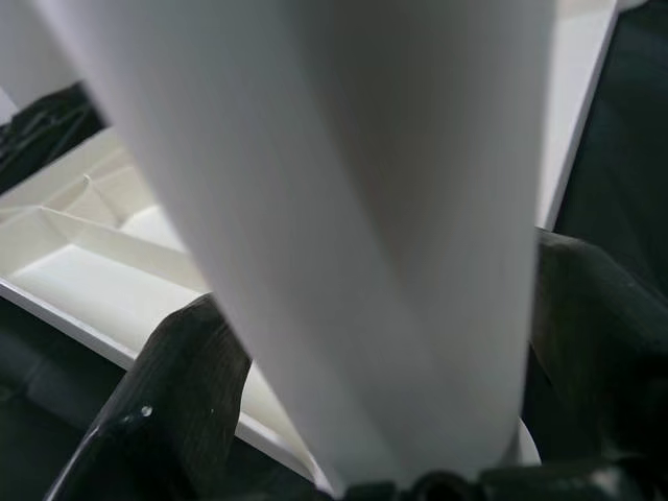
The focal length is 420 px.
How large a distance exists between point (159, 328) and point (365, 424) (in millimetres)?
38

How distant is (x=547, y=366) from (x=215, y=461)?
0.059 metres

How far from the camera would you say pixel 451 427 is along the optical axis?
0.216 ft

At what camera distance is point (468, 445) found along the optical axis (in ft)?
0.230

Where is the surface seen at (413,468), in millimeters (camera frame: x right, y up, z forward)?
(12, -35, 65)

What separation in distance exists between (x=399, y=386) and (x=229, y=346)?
0.031m

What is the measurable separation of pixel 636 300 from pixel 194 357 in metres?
0.067

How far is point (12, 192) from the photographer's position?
0.832 ft

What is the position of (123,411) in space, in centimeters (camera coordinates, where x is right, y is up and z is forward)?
(-2.9, -2.3, 5.8)

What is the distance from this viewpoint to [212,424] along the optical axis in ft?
0.222

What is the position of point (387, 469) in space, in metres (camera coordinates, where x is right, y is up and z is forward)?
(0.008, -0.035, 0.066)

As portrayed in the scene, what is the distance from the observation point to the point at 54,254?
0.278 m

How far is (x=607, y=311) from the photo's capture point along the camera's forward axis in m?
0.063

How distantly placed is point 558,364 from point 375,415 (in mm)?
34

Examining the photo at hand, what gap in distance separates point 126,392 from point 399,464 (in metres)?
0.042

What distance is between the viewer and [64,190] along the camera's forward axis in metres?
0.272

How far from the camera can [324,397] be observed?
0.212ft

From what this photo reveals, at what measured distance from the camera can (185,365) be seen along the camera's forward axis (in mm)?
64
